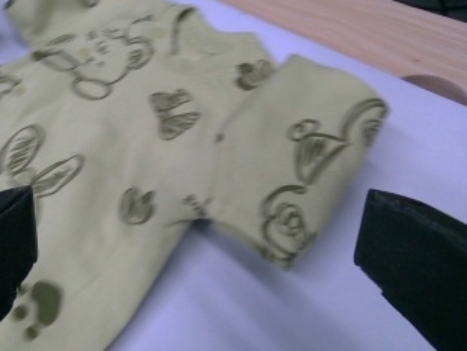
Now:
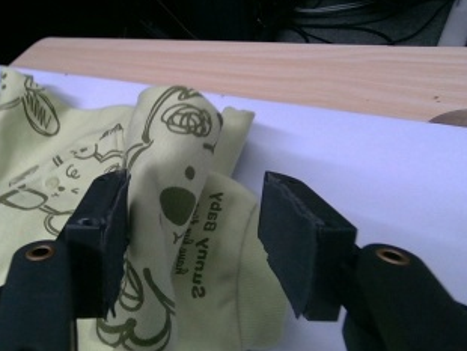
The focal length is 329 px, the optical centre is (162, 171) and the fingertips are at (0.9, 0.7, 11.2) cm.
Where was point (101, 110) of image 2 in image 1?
out of view
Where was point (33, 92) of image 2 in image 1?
out of view
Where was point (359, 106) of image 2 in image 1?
[353, 52]
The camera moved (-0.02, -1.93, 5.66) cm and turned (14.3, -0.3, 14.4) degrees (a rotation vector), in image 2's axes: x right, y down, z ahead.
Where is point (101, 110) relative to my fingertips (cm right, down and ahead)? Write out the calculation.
Match in image 1: out of view, so can't triangulate
Depth by eye ~ 27.9 cm
Right of the camera = (x - centre x) * depth / focal length = (101 - 162) * 27.9 / 329 = -5.2 cm
Down from the camera = (y - centre y) * depth / focal length = (110 - 171) * 27.9 / 329 = -5.2 cm
Offset = (right, down, depth) - fingertips = (-5.2, -5.2, 27.9) - (0.9, 0.7, 11.2) = (-6.1, -5.9, 16.7) cm
Between the fingers? no
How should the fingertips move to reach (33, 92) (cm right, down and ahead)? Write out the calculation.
Match in image 1: out of view, so can't triangulate
Depth by eye ~ 28.2 cm
Right of the camera = (x - centre x) * depth / focal length = (33 - 162) * 28.2 / 329 = -11.1 cm
Down from the camera = (y - centre y) * depth / focal length = (92 - 171) * 28.2 / 329 = -6.8 cm
Offset = (right, down, depth) - fingertips = (-11.1, -6.8, 28.2) - (0.9, 0.7, 11.2) = (-12.0, -7.5, 17.0) cm
Between the fingers? no
